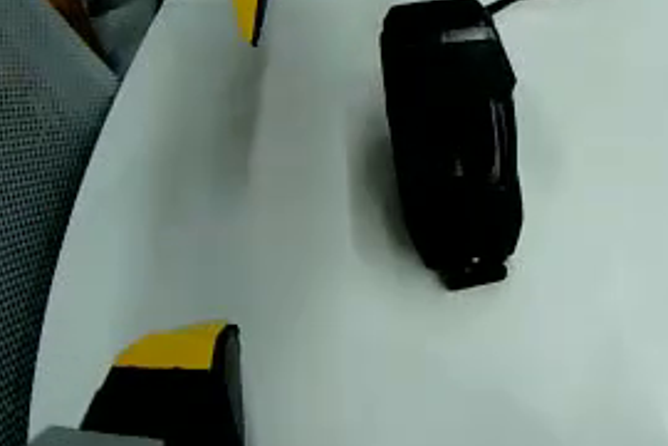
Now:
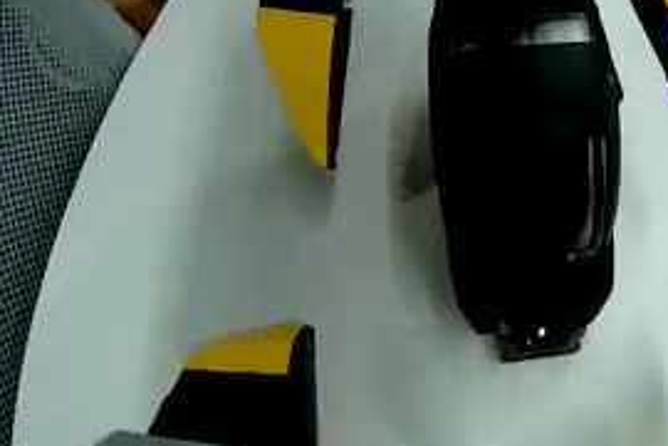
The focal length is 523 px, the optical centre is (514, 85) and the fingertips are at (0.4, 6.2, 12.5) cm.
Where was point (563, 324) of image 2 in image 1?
[493, 249]
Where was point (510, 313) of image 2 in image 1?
[453, 244]
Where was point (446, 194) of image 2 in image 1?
[398, 163]
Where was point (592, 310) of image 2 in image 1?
[512, 241]
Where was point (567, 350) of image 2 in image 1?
[499, 276]
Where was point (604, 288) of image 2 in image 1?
[517, 219]
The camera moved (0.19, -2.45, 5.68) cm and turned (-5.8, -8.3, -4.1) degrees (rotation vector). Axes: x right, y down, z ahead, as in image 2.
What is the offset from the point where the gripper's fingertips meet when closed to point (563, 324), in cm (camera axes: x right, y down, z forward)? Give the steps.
Match in image 1: (493, 249)
Lens distortion: too large to triangulate
Depth by eye ≈ 13.2 cm
Right of the camera ≈ 1.4 cm
Down from the camera ≈ 6.5 cm
From the fingertips = (right, down, depth) - fingertips = (1.4, 6.5, 13.2) - (0.4, 6.2, 12.5) = (1.0, 0.3, 0.7) cm
Between the fingers? maybe
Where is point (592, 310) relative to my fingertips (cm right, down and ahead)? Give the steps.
Match in image 1: (512, 241)
Lens distortion: too large to triangulate
Depth by eye ≈ 13.2 cm
Right of the camera ≈ 2.1 cm
Down from the camera ≈ 6.1 cm
From the fingertips = (right, down, depth) - fingertips = (2.1, 6.1, 13.2) - (0.4, 6.2, 12.5) = (1.7, -0.1, 0.7) cm
Between the fingers? maybe
